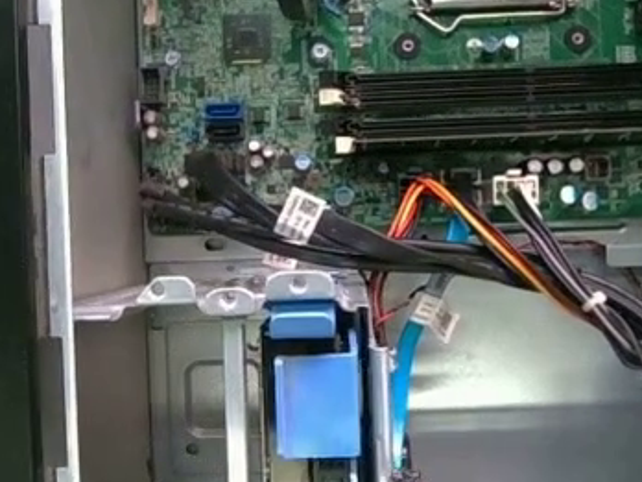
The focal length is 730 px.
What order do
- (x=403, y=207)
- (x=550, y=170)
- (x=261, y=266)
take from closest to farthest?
1. (x=403, y=207)
2. (x=550, y=170)
3. (x=261, y=266)

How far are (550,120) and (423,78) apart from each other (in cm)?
5.8

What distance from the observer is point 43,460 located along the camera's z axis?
6.92 inches

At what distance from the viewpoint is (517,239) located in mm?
278

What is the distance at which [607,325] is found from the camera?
26.4cm

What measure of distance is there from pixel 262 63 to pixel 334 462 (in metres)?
0.195

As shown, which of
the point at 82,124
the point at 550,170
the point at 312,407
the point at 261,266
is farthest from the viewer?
the point at 261,266

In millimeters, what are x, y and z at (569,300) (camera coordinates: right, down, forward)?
(92, 22, 270)

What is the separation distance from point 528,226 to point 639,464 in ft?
0.472

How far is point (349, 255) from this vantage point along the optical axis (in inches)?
10.39

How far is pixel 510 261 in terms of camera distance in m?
0.272

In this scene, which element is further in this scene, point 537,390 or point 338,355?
point 537,390

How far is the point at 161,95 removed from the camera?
0.318m

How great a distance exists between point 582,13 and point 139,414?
263mm

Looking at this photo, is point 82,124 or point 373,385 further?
point 82,124

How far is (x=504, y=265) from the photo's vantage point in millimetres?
276

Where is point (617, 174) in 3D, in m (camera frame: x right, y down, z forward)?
(0.131, -0.029, 0.322)

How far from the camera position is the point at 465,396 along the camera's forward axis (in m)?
0.344

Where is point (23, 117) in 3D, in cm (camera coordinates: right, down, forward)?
(-7.1, -2.9, 17.2)

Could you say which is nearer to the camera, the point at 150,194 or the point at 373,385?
the point at 373,385

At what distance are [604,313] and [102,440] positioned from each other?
0.620 feet

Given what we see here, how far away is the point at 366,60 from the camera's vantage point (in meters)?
0.325

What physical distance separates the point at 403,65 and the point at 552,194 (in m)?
0.087
